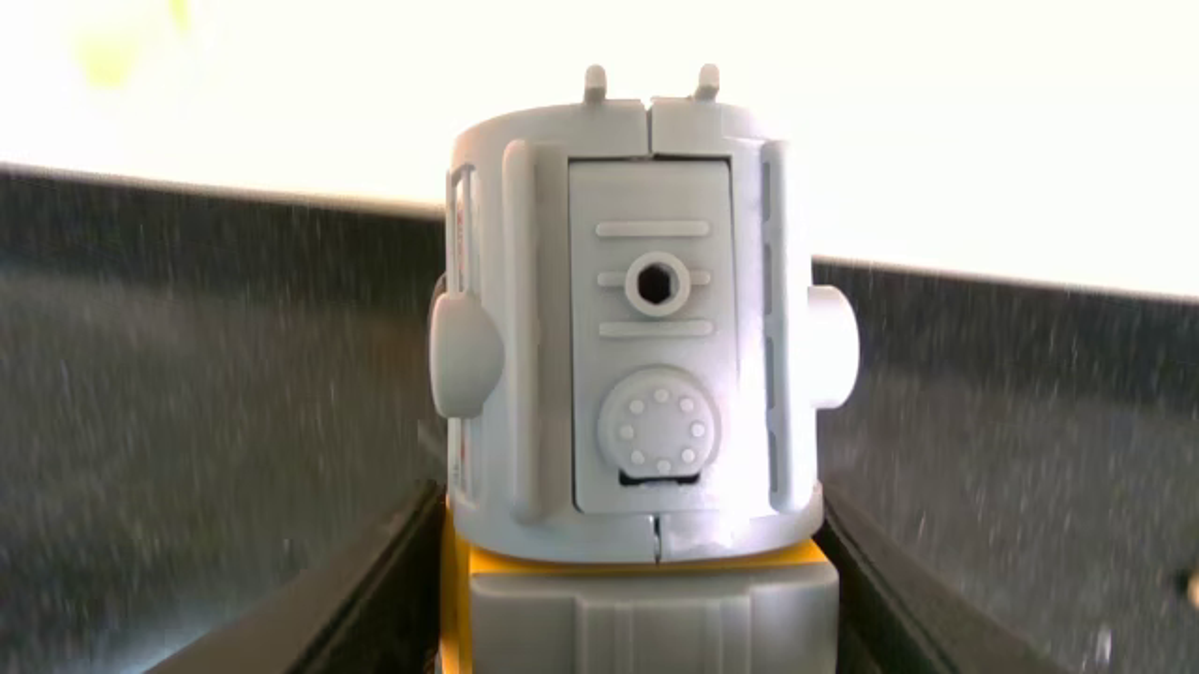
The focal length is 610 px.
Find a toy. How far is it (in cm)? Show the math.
Position in the image: (643, 347)
Opposite edges: (431, 369), (855, 369)
Size in pixels = 855 - 431 = 424 px
Actual size: about 5.3 cm
Depth = focal length * actual size / size in pixels = 610 * 5.3 / 424 = 7.6 cm
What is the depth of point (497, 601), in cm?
6.7
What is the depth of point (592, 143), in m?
0.07
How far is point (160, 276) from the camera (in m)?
0.28
